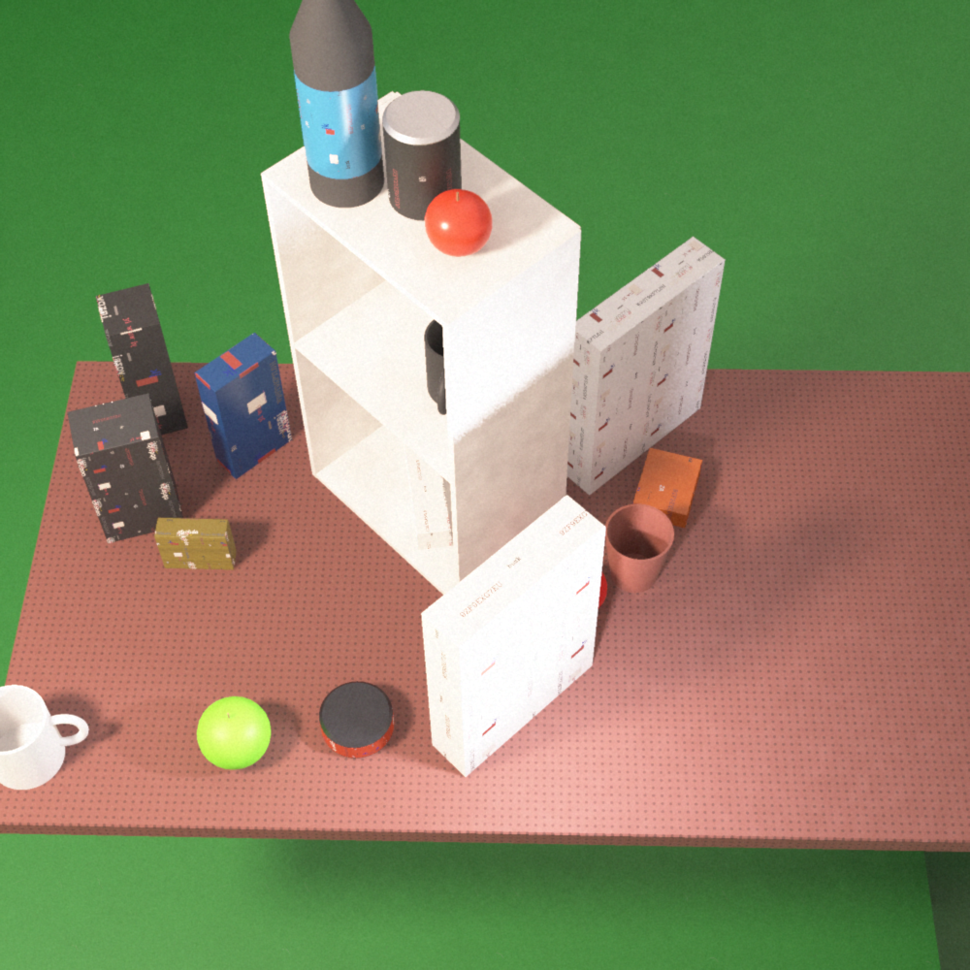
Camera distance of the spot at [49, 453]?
Approx. 3.02 m
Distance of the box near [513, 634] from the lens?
Approx. 1.64 m
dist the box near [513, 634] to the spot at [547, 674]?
Approx. 0.17 m
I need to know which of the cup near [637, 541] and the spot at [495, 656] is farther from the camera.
The cup near [637, 541]
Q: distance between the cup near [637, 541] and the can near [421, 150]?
Approx. 0.65 m
